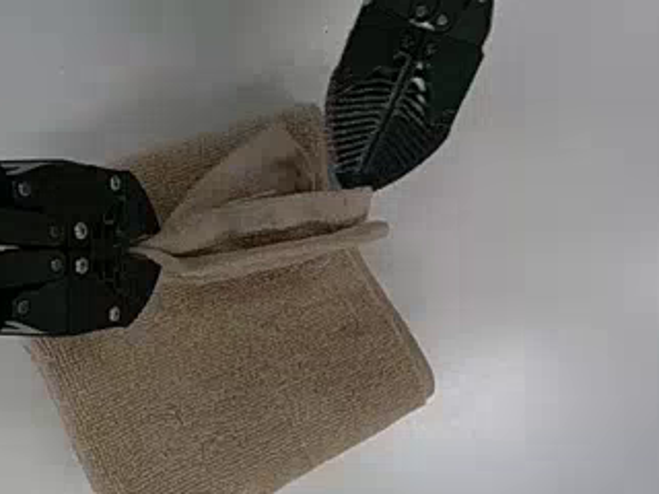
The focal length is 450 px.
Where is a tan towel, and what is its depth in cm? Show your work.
Location: (264, 367)
Edges: (43, 375), (367, 272)
Size in pixels = sqrt((367 - 43)**2 + (375 - 272)**2) = 340 px
Actual size ~ 18.5 cm
Depth = focal length * actual size / size in pixels = 450 * 18.5 / 340 = 24.5 cm
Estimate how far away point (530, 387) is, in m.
0.35
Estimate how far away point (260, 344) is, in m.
0.25
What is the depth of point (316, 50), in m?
0.27
